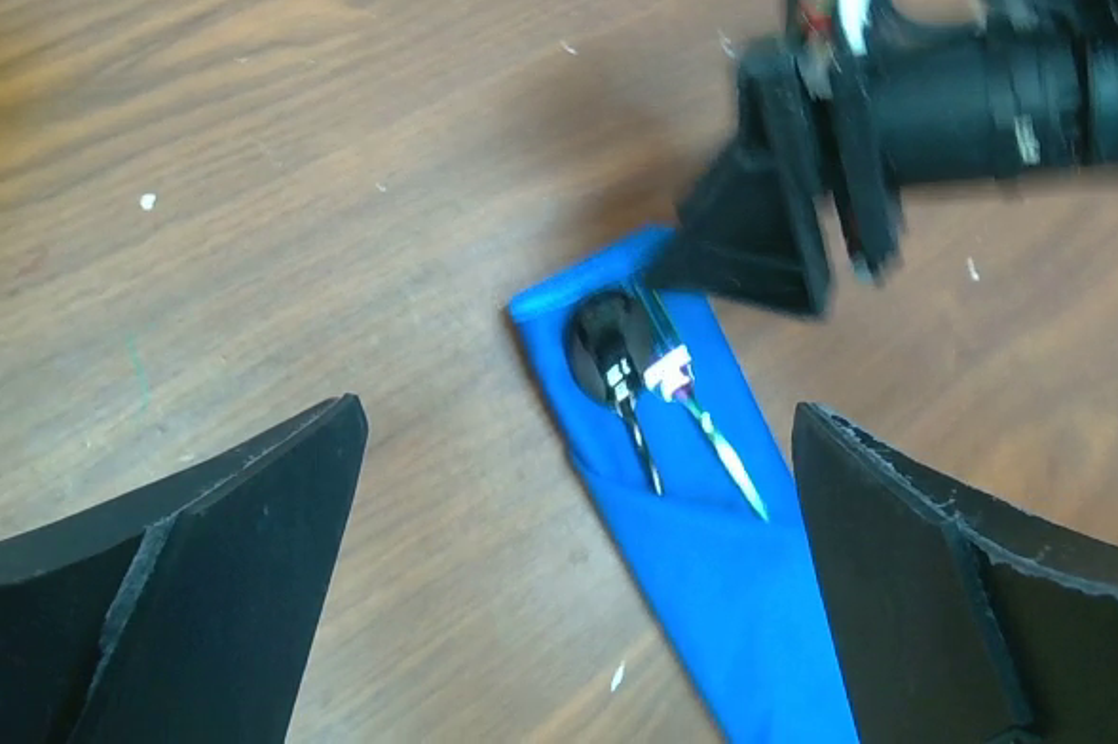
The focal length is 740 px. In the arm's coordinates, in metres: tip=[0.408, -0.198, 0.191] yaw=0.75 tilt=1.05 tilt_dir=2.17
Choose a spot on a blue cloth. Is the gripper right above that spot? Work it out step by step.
Blue cloth: pixel (727, 583)
Going straight down, the gripper lands at: (481, 424)
Error right in the picture: about 0.106 m
Error up in the picture: about -0.067 m
Picture right, in the arm's axes = (cos(yaw), sin(yaw)) = (cos(0.75), sin(0.75)) = (0.732, 0.682)
Picture up, in the arm's axes = (-sin(yaw), cos(yaw)) = (-0.682, 0.732)
Move = error right * picture right + error up * picture up = 0.106 * (0.732, 0.682) + (-0.067) * (-0.682, 0.732) = (0.123, 0.023) m
New position = tip + move = (0.408, -0.198) + (0.123, 0.023) = (0.531, -0.175) m
Distance to move = sqrt(0.123^2 + 0.023^2) = 0.125 m
Lined up (within 0.02 m)? 0.125 >= 0.02, so no
